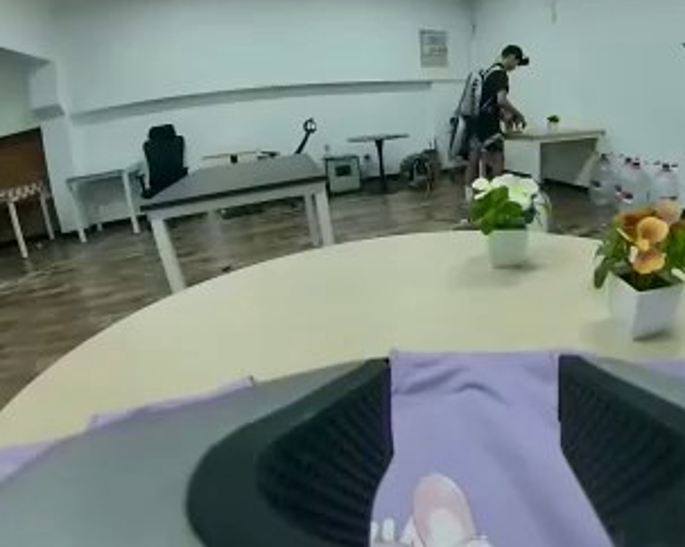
Input: Under 0.32 m from the camera, the surface at (478, 446)? Answer in JSON.
Output: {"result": true}
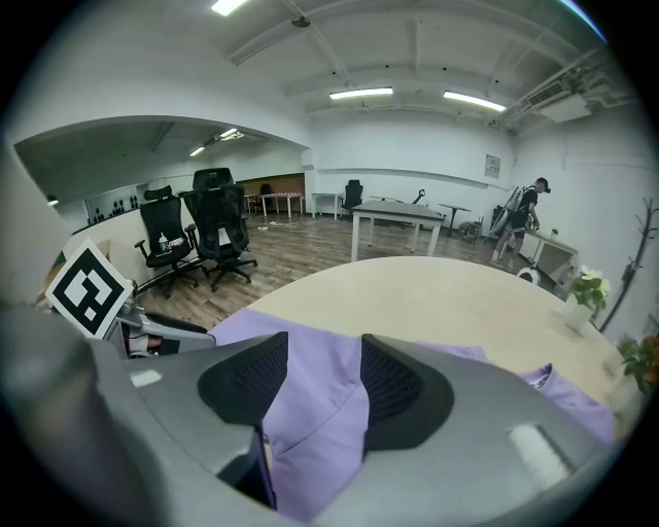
Input: Under 3 m from the camera, the surface at (341, 136)? Answer in JSON.
Output: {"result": false}
